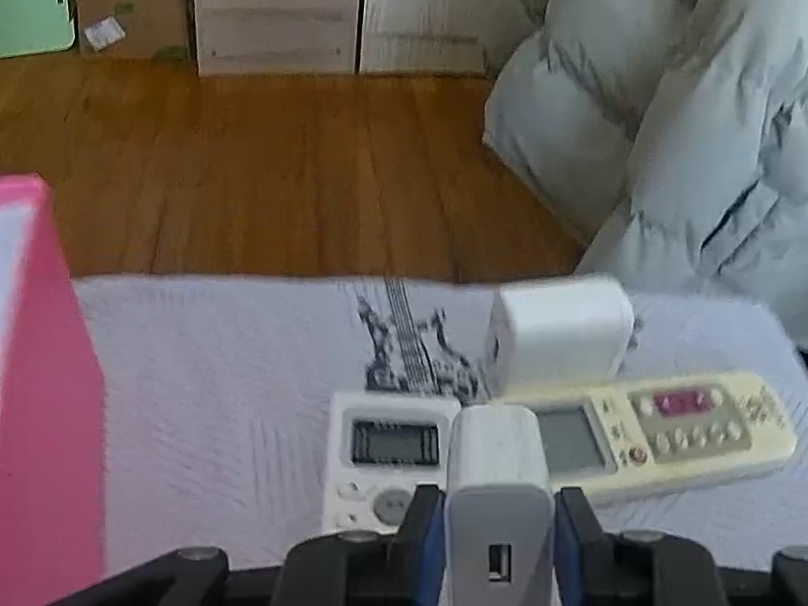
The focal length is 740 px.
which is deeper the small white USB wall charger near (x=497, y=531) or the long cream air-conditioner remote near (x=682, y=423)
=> The long cream air-conditioner remote.
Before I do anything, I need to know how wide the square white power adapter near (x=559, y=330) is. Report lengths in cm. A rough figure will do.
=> 6 cm.
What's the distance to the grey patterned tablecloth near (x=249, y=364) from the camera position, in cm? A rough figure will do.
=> 32 cm.
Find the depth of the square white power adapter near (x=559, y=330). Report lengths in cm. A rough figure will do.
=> 30 cm.
